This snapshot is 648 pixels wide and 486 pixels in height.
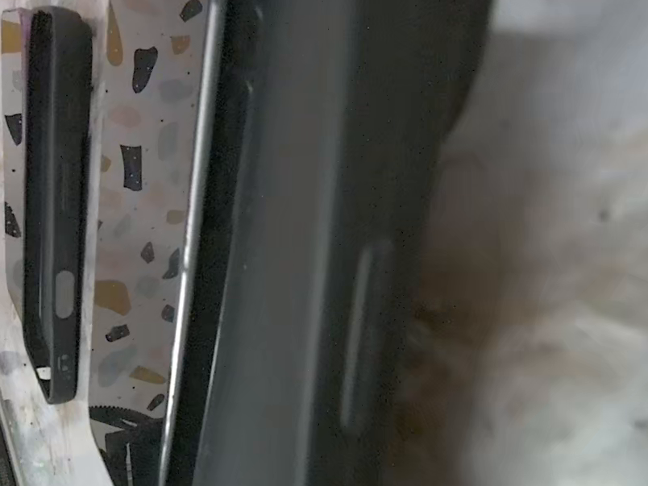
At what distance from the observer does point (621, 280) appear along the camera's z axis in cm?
5.7

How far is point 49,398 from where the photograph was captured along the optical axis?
0.23m

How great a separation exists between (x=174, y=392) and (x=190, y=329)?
0.02 m

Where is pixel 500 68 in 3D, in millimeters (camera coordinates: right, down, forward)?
(21, -19, 70)

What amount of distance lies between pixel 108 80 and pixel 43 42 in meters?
0.08

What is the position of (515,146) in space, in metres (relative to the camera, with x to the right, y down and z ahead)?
(0.023, -0.010, 0.068)

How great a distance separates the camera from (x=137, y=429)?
0.15 m

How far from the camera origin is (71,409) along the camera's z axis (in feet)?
0.77

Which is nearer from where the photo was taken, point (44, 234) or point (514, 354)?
point (514, 354)

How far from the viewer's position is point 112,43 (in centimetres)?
15.6

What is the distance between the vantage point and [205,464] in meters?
0.12

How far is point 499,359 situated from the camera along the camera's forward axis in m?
0.07

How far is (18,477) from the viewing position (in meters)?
0.35

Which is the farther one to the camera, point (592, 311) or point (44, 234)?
point (44, 234)

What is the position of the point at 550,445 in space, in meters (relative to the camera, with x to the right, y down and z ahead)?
(0.026, 0.022, 0.061)

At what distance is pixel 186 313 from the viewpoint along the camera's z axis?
0.397 feet

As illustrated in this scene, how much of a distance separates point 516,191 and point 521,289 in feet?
0.04

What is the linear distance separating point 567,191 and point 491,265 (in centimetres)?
1.2
